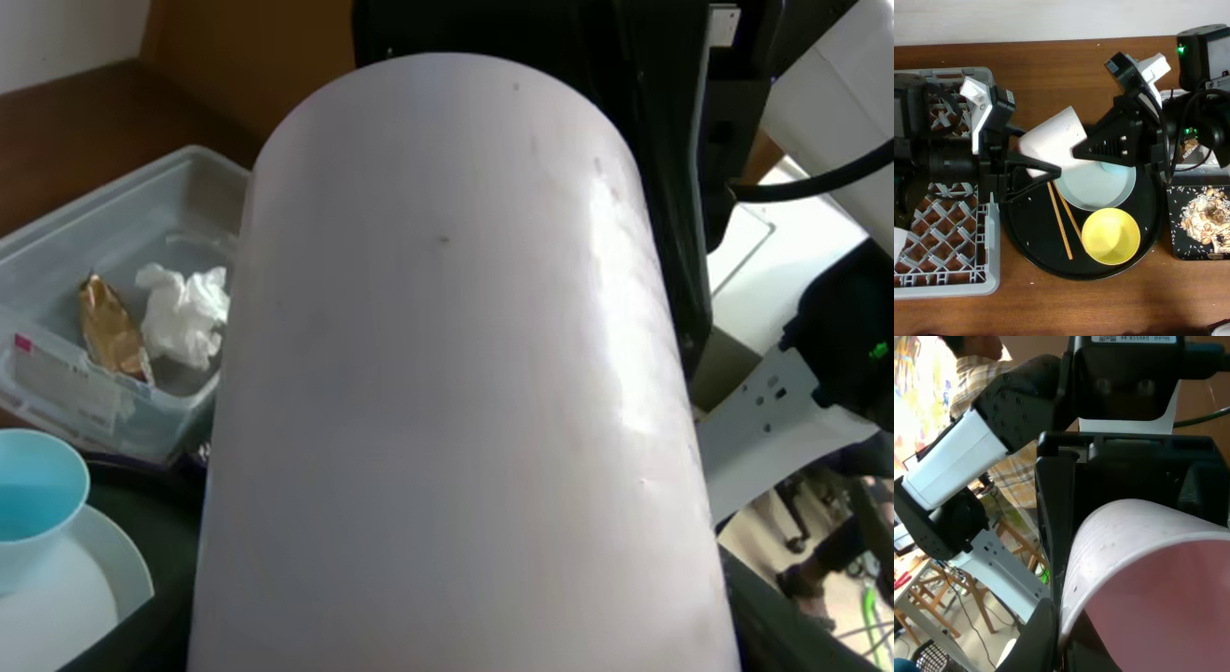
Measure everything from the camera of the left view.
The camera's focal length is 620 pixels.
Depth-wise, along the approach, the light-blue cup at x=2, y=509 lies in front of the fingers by nine inches.
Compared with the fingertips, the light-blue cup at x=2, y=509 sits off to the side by eleven inches to the left.
